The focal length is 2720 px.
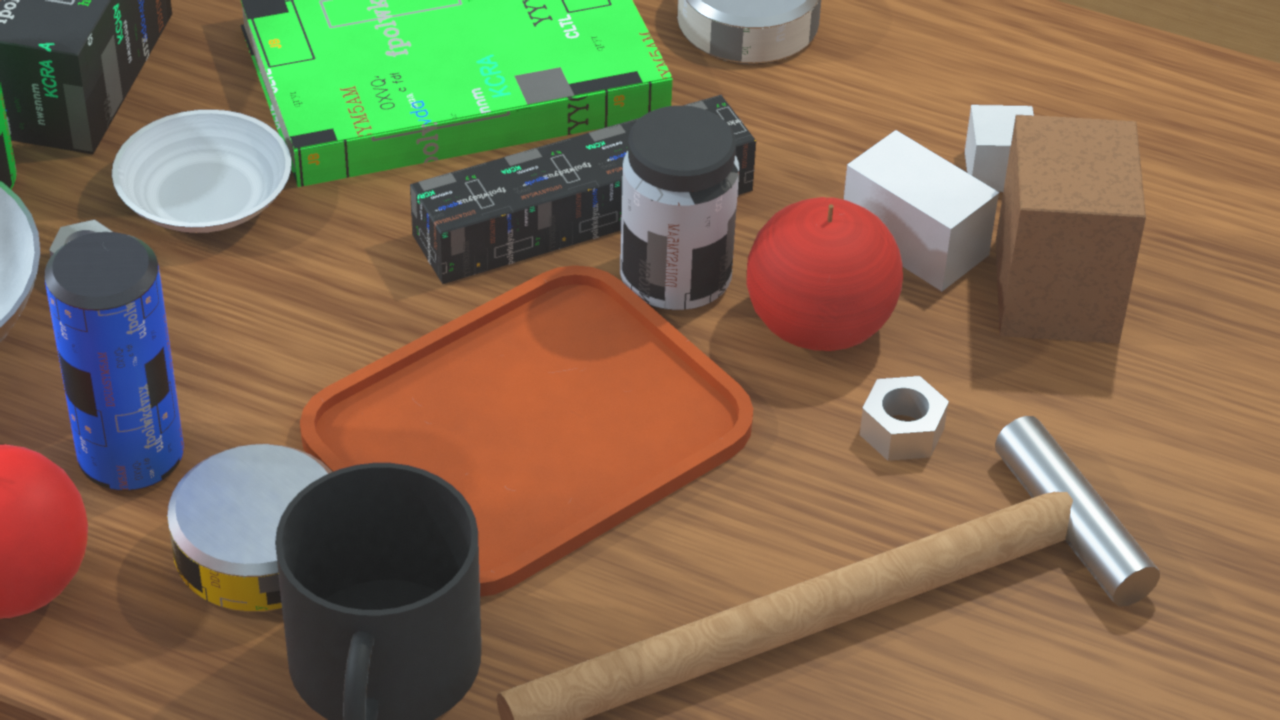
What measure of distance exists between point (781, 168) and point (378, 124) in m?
0.229

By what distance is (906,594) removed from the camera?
51.52 inches

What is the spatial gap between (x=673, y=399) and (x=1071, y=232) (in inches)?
8.73

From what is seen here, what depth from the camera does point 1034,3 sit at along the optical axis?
1.658 m

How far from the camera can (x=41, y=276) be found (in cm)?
146.9

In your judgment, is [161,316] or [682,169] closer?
[161,316]

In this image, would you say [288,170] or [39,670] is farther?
[288,170]

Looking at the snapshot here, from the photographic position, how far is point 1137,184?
1403 millimetres

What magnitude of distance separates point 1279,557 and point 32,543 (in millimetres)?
604

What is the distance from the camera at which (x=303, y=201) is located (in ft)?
4.974

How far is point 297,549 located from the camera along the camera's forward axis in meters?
1.264

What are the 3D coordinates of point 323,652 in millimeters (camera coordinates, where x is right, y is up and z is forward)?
(-143, -132, 1228)

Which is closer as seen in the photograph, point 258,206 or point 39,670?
point 39,670

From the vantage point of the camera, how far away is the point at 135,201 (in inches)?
58.75

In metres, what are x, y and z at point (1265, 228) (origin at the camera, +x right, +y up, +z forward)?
(0.349, 0.073, 1.519)

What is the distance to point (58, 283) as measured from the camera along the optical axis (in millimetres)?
1272

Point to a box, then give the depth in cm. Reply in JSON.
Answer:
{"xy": [1069, 228], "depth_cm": 139.5}

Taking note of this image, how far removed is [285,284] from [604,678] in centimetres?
33.4
